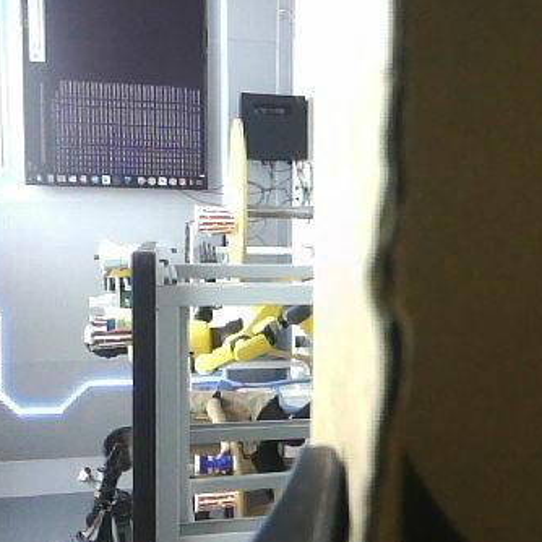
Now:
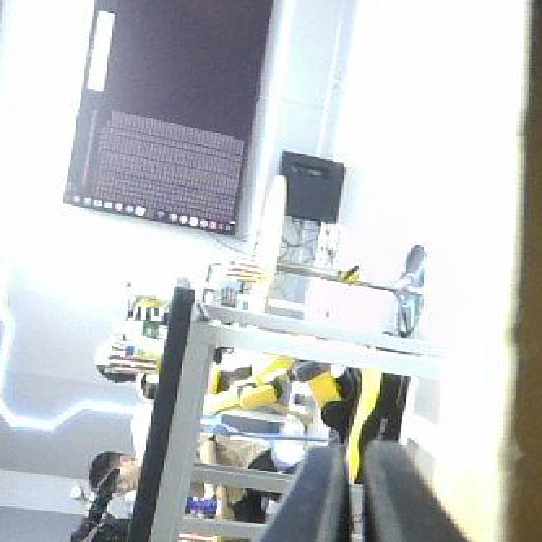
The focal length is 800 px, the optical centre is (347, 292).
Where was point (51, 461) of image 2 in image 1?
[66, 444]
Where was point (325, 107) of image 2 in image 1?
[276, 42]
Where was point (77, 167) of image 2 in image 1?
[33, 145]
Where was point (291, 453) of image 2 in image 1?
[298, 397]
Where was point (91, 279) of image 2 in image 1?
[70, 258]
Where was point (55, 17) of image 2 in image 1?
out of view
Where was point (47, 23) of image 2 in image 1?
out of view
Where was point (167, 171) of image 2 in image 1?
[126, 134]
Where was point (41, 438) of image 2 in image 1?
[53, 424]
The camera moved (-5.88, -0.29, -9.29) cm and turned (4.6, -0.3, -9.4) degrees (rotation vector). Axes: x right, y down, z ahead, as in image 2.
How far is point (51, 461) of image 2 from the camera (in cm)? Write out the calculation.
In image 1: (66, 444)
Lens distortion: small
Corrected for the turn = (66, 444) rotated by (-4.6, 0.3, 9.4) degrees = (39, 462)
Parallax in x = 39 − 51 = -12 px
Pixels from centre = 39 − 347 = -308 px
Depth = (focal length × move right − pixels from centre × move ahead) / parallax = (800 × (-5.88) − (-308) × (-9.29)) / (-12) = (-4704 − 2861.32) / (-12) = -7565.32 / (-12) = 630.4 cm
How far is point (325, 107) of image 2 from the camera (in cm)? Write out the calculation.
In image 1: (276, 42)
Lens distortion: small
Corrected for the turn = (276, 42) rotated by (-4.6, 0.3, 9.4) degrees = (317, 103)
Parallax in x = 317 − 325 = -8 px, too small to triangulate
Depth by eye ≈ 628.2 cm
